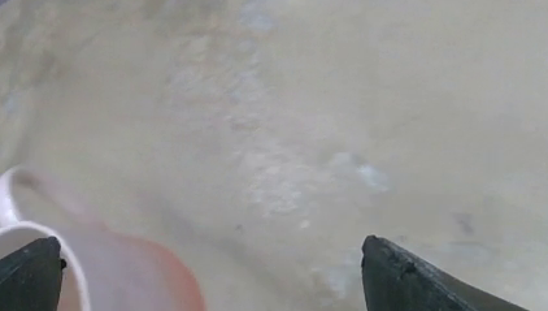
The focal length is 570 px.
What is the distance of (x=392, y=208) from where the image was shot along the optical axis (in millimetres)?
399

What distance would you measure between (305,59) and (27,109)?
0.875 feet

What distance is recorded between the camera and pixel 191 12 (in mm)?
472

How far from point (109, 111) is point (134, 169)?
59 millimetres

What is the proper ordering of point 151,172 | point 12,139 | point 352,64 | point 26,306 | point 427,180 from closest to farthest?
1. point 26,306
2. point 427,180
3. point 352,64
4. point 151,172
5. point 12,139

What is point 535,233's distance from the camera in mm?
371

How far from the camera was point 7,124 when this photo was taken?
0.515m

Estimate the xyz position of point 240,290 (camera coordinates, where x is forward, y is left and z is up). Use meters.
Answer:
(0.422, 0.026, -0.102)

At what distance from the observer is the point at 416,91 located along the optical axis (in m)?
0.407

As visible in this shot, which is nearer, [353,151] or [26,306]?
[26,306]

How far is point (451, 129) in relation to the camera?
396 mm

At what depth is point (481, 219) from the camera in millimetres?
382

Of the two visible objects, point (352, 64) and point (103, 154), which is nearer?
point (352, 64)

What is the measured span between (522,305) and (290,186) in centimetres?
17.0

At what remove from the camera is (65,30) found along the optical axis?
0.510 m

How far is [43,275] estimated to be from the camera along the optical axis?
0.421ft

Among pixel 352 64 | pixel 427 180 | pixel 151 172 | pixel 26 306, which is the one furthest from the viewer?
pixel 151 172

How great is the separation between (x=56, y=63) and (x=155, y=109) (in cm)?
11.9

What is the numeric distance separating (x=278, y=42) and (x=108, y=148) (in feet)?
0.558

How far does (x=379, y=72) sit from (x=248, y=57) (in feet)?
0.336

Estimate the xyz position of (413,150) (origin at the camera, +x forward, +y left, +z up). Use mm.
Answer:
(401, -94, 3)

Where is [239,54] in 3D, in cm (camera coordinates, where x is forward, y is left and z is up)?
(45.2, 2.9, 8.0)

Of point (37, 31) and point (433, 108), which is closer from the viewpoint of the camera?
point (433, 108)
